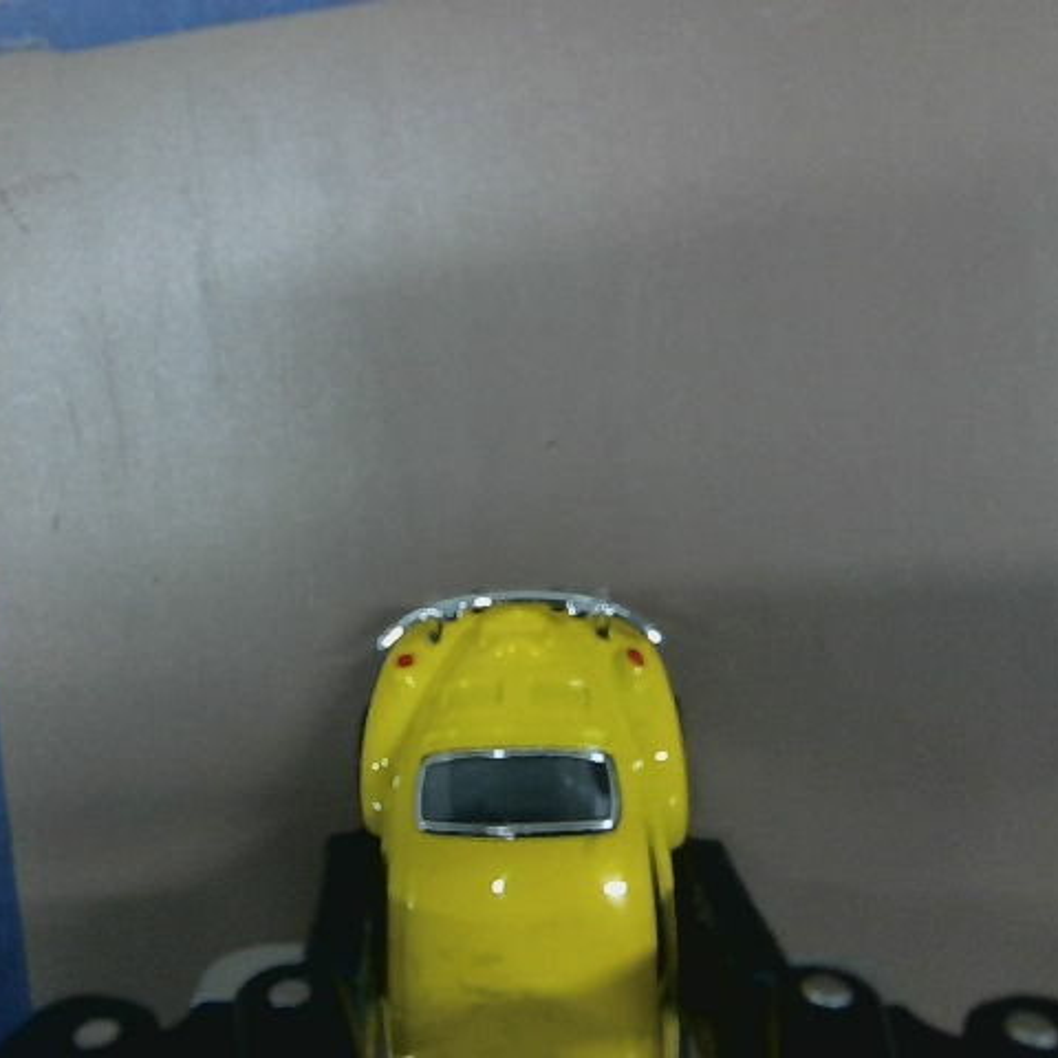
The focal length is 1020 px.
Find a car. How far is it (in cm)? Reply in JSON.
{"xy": [521, 772], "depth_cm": 13.7}
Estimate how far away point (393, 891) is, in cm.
13.5
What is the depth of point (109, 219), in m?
0.17
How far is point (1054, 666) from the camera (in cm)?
15.1
